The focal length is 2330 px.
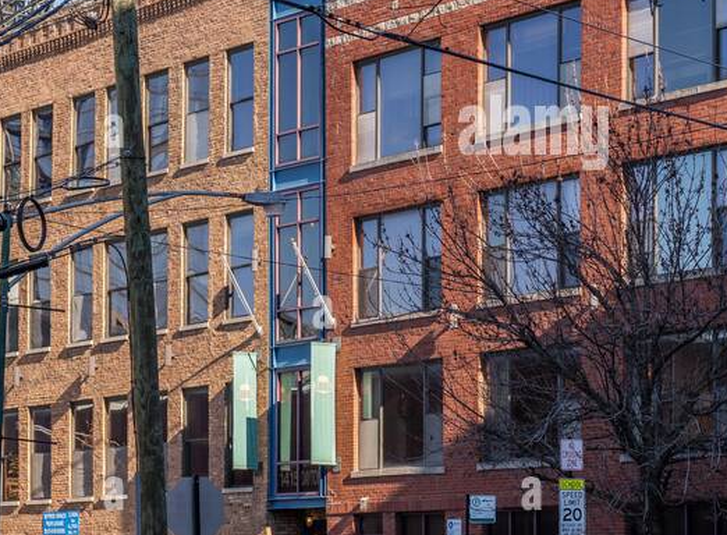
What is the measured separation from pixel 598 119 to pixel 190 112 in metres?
15.6

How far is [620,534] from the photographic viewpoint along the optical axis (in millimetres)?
42249

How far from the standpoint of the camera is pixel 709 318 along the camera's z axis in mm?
36646

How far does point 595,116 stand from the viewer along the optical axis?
41.2 m

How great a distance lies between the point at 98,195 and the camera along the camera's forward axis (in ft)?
182

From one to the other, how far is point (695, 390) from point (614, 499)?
234 cm

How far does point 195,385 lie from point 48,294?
7677mm

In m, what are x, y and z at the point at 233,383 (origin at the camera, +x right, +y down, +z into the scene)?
(-2.84, 2.54, 51.47)

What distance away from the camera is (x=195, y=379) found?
5314 centimetres

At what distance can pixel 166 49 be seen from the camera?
55010 millimetres

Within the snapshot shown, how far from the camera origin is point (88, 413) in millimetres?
57012

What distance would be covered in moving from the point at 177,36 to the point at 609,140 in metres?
17.3

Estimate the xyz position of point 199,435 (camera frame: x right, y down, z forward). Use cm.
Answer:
(-365, 375, 5273)

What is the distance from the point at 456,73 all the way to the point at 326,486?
943 centimetres

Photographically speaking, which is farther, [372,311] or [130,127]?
[372,311]

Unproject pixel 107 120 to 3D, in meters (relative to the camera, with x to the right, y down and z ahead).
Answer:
(-6.02, -3.47, 55.51)

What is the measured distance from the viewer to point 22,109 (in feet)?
197

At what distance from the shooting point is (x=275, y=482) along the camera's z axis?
50778 mm

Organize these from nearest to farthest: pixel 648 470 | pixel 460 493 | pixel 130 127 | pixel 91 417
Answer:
pixel 130 127, pixel 648 470, pixel 460 493, pixel 91 417

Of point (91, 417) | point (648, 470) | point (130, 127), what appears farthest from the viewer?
point (91, 417)

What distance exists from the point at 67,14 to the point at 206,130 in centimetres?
490

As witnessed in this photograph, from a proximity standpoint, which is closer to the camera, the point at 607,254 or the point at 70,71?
the point at 607,254

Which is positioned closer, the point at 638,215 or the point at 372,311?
the point at 638,215
